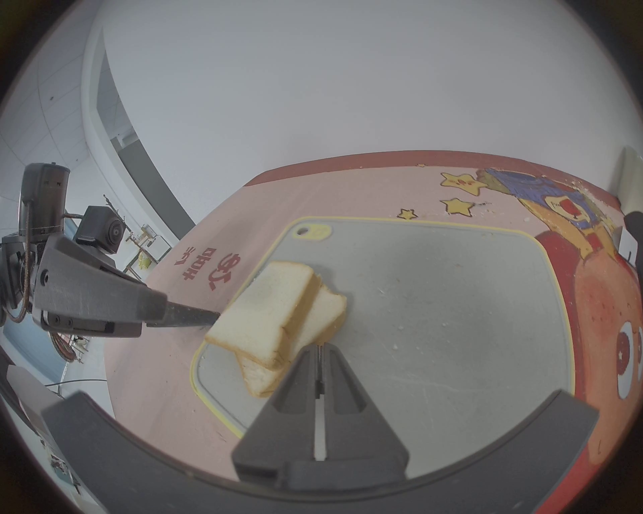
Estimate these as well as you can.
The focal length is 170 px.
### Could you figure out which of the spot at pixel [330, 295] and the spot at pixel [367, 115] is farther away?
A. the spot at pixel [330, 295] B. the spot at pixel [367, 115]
B. the spot at pixel [367, 115]

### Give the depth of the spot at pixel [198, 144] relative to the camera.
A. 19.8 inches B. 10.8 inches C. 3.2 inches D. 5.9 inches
A. 19.8 inches

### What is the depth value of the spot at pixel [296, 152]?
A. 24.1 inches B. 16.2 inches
B. 16.2 inches

